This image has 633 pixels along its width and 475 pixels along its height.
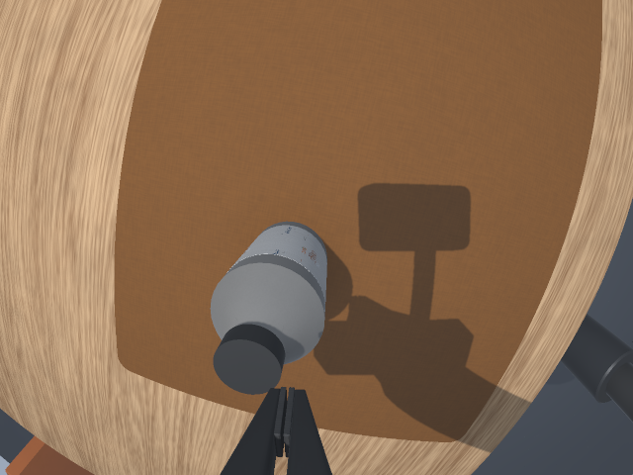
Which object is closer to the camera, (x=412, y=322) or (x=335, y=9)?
(x=335, y=9)

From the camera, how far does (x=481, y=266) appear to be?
10.56 inches

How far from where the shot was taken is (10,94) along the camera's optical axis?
241 mm

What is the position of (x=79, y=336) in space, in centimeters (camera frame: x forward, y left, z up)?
(31.4, 29.3, -12.3)

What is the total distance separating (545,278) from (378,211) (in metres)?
0.190

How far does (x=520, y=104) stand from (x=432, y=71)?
0.285 feet

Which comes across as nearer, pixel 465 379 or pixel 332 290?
pixel 332 290

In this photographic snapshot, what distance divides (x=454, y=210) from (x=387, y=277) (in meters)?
0.082

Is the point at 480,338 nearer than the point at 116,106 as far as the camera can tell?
No

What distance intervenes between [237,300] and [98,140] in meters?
0.236

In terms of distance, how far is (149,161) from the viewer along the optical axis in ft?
0.845

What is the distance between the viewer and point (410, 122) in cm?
24.1

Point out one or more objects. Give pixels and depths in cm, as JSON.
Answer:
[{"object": "bottle", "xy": [270, 307], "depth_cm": 14.8}]

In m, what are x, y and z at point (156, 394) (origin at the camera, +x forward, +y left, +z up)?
(0.326, 0.192, -0.188)

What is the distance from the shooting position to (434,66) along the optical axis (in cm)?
22.8

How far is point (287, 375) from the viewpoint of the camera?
30.5cm

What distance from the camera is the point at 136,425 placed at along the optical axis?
34.6cm

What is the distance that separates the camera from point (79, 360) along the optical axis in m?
0.324
